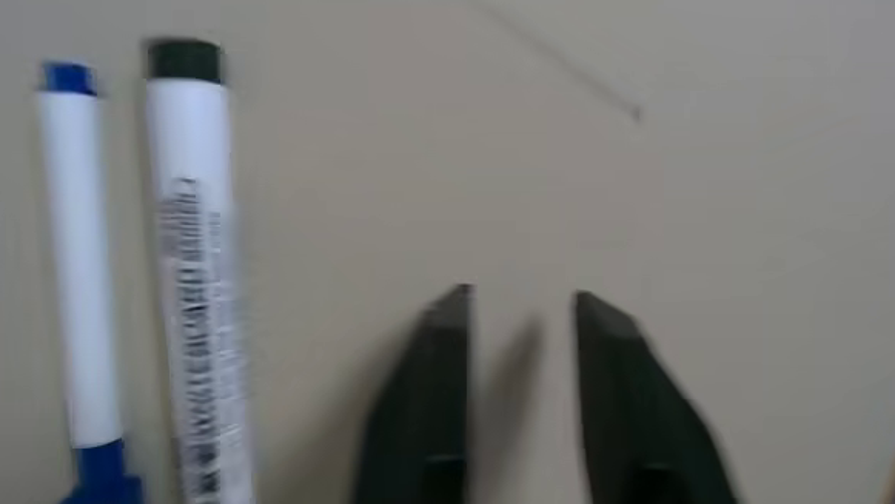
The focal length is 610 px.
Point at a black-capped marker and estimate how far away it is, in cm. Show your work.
Location: (199, 324)
Opposite edges: (166, 332), (244, 326)
Size in the image = sqrt((244 - 166)^2 + (332 - 326)^2) = 78 px
Real size: about 1.6 cm
Depth = focal length * real size / size in the image = 610 * 1.6 / 78 = 12.5 cm
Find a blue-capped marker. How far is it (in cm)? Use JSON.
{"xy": [83, 352], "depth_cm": 12.1}
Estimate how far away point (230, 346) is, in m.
0.126
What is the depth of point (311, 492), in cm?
13.6
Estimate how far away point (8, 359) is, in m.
0.120
